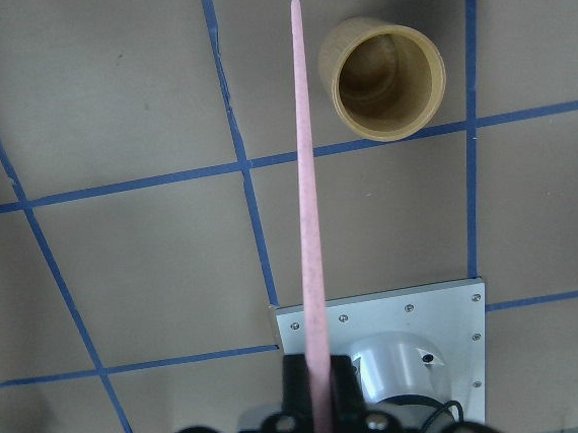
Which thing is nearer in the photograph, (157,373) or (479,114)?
(479,114)

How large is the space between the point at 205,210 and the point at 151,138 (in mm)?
95

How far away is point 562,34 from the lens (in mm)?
438

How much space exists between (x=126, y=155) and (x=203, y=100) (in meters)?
0.101

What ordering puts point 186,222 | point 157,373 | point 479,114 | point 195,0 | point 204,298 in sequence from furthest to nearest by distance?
point 157,373 → point 204,298 → point 186,222 → point 479,114 → point 195,0

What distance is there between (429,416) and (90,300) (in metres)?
0.410

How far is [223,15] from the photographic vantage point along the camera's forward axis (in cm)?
42.7

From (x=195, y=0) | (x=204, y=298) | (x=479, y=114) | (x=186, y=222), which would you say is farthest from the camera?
(x=204, y=298)

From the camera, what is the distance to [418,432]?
12.0 cm

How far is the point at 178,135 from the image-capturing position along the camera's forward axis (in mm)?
476

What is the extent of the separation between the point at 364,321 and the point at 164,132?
1.051 feet

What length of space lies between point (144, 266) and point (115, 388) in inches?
8.02

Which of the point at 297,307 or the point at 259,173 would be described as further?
the point at 297,307

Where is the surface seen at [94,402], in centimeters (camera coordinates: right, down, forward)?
(-26.5, 25.3, 63.8)

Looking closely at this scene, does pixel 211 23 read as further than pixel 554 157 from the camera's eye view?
No

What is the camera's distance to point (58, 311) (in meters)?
0.571

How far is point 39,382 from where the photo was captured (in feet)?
2.040

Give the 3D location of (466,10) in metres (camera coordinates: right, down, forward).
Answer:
(0.163, -0.189, 0.428)

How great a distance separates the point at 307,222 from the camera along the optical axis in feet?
0.622

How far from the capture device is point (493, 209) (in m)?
0.517

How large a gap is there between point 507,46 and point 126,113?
37.4 centimetres

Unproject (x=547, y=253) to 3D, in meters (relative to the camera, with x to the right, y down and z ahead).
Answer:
(0.298, 0.042, 0.542)

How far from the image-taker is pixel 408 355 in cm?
57.0
